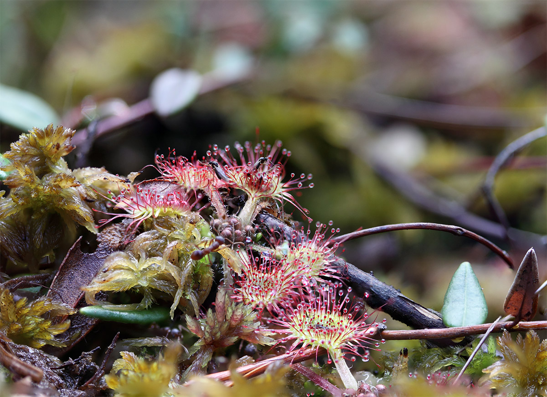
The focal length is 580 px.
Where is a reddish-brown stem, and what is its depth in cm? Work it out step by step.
Location: (427, 226)
Endpoints: (332, 238), (506, 252)
Span in pixels = sqrt((506 - 332)^2 + (252 - 238)^2) = 175 px
Physical span: about 2.5 cm
Distance = focal length * physical span / span in pixels = 580 * 2.5 / 175 = 8.3 cm
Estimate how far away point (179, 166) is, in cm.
8.2
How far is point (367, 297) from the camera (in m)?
0.079
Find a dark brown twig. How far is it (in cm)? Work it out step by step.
Location: (367, 285)
Endpoints: (257, 216), (452, 342)
Span in pixels = sqrt((452 - 257)^2 + (342 - 216)^2) = 232 px
Physical span: about 3.2 cm
Distance = focal length * physical span / span in pixels = 580 * 3.2 / 232 = 8.0 cm
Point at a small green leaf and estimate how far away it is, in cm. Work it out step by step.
Location: (126, 314)
Endpoints: (79, 312), (168, 317)
Span in pixels = sqrt((168 - 79)^2 + (317 - 312)^2) = 89 px
Physical span: about 1.1 cm
Distance = focal length * physical span / span in pixels = 580 * 1.1 / 89 = 7.2 cm
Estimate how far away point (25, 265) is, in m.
0.082
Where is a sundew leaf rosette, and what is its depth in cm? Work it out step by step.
Location: (328, 328)
Endpoints: (287, 306), (378, 345)
Span in pixels = sqrt((378 - 287)^2 + (345 - 306)^2) = 99 px
Physical span: about 1.3 cm
Distance = focal length * physical span / span in pixels = 580 * 1.3 / 99 = 7.6 cm
